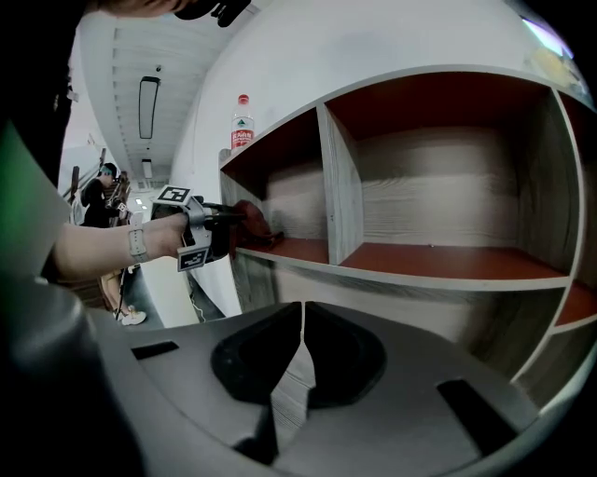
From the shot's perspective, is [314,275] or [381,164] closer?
[381,164]

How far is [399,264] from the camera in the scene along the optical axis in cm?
14.4

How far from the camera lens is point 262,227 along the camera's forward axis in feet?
1.114

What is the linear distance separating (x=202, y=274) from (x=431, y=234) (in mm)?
1676

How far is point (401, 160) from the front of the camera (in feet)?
0.646

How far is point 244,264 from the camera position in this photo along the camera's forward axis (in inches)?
15.71

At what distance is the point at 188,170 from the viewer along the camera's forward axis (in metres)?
1.069

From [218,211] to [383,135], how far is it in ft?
1.168

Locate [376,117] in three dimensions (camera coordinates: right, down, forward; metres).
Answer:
(0.112, -0.174, 0.158)

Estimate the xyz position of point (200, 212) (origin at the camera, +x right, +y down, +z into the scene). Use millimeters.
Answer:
(-179, -40, 219)

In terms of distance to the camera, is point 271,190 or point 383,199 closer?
point 383,199

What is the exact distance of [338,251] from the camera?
0.543ft

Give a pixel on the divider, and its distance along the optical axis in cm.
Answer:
(341, 186), 17.3 cm

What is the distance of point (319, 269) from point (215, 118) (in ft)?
3.232

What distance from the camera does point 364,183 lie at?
24.7 cm

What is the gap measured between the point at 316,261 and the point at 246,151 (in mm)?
253

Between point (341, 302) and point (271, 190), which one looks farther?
point (271, 190)

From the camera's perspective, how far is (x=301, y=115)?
0.528ft
